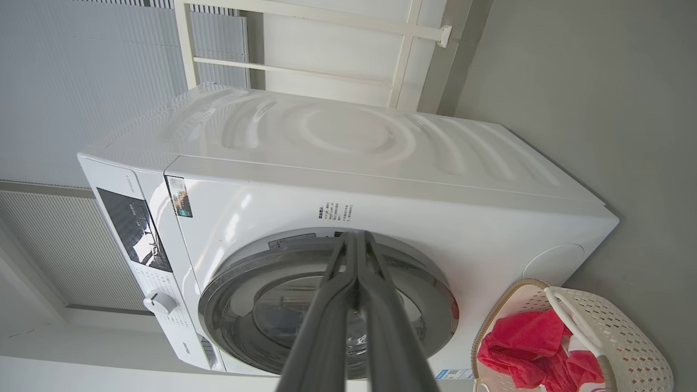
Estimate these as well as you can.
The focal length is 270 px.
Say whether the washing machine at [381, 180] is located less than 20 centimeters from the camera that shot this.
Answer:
no
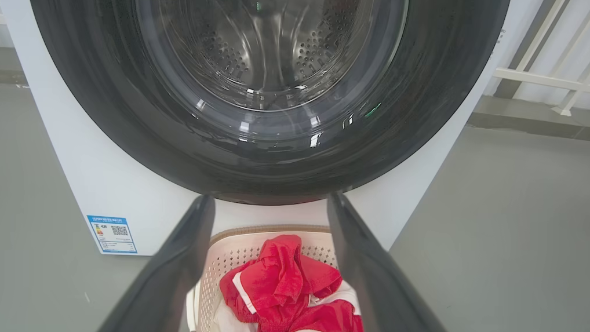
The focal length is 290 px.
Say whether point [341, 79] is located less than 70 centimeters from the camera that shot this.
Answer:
yes
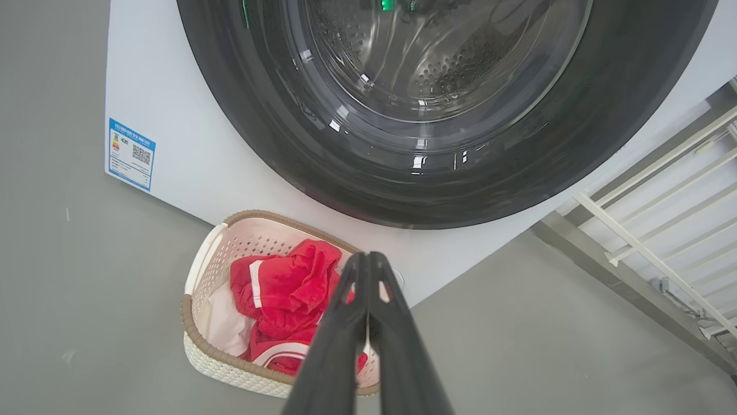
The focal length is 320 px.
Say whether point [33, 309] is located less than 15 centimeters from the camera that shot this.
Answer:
no
